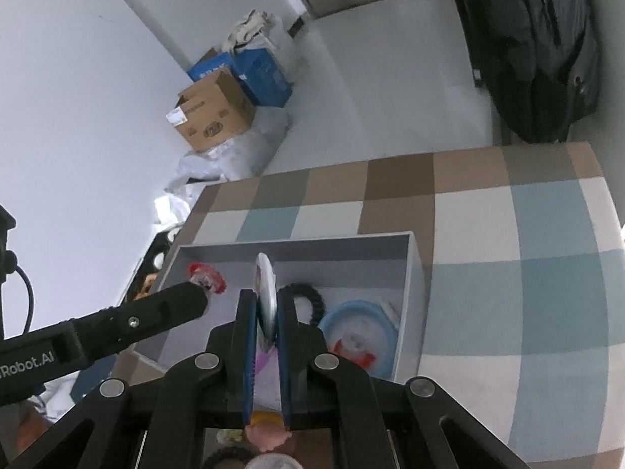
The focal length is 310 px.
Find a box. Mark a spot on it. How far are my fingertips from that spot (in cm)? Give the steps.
Where the fingertips would meet: pixel (269, 304), depth ≈ 12.9 cm
Box: pixel (212, 109), depth ≈ 108.0 cm
Forward = object depth − fingertip depth = 108.0 − 12.9 = 95.1 cm
Right of the fingertips ≈ -20.1 cm
Down from the fingertips ≈ -44.1 cm
Distance = √(forward² + right² + down²) = √(95.1² + (-20.1)² + (-44.1)²) = 106.7 cm
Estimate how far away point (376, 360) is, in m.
0.167
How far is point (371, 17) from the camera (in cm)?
162.6
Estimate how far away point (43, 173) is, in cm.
81.1
